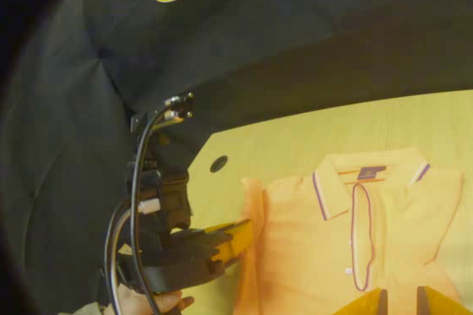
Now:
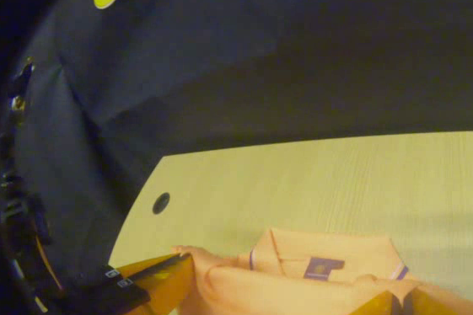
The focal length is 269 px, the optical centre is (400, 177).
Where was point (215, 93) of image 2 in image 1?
[275, 72]
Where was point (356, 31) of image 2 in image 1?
[387, 26]
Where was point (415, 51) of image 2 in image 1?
[424, 39]
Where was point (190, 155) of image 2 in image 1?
[240, 127]
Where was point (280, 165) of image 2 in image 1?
[328, 122]
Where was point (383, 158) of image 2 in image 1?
[406, 112]
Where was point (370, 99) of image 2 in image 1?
[395, 73]
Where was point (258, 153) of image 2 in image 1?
[307, 118]
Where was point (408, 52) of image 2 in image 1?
[420, 39]
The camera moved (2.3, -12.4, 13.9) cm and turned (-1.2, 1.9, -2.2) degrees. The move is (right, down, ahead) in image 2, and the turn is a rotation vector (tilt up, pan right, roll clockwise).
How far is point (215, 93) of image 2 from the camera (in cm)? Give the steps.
Same point in image 1: (275, 72)
Lens distortion: too large to triangulate
Depth: about 33.4 cm
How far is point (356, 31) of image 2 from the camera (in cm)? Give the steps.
Same point in image 1: (387, 26)
Lens distortion: too large to triangulate
Depth: about 24.9 cm
